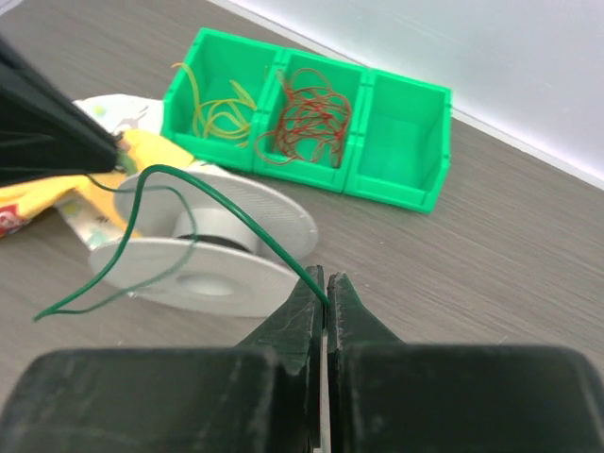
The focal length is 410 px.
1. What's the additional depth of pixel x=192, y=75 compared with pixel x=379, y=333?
452 mm
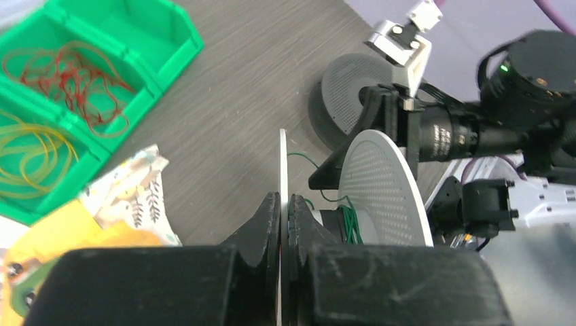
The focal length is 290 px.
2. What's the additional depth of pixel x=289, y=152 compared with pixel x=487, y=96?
285 mm
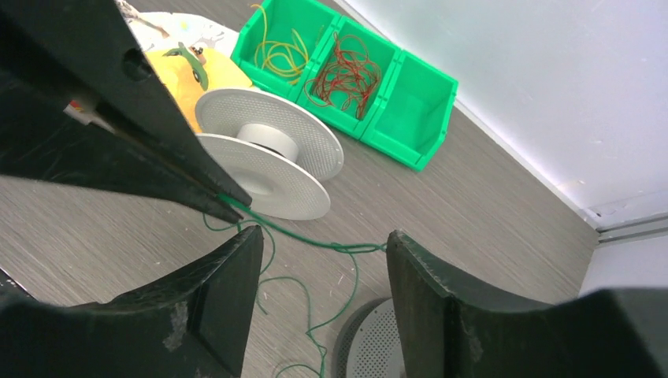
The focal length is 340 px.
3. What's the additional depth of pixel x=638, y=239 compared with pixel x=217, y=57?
125 mm
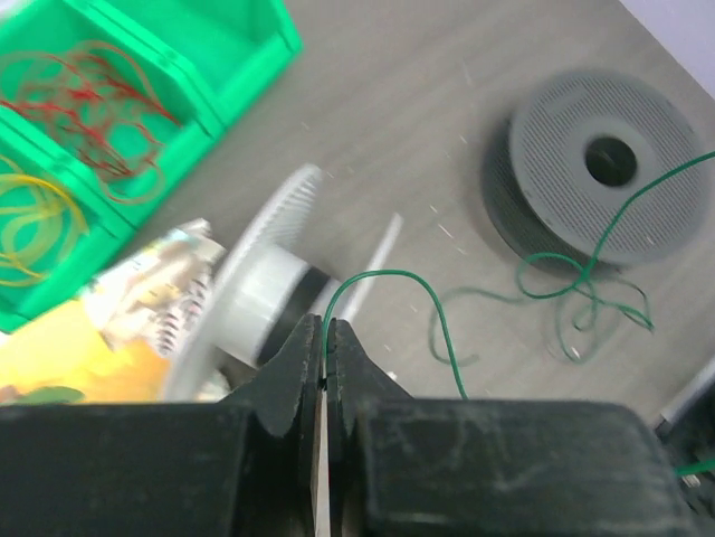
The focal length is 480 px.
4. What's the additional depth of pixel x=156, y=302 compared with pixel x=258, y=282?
110 mm
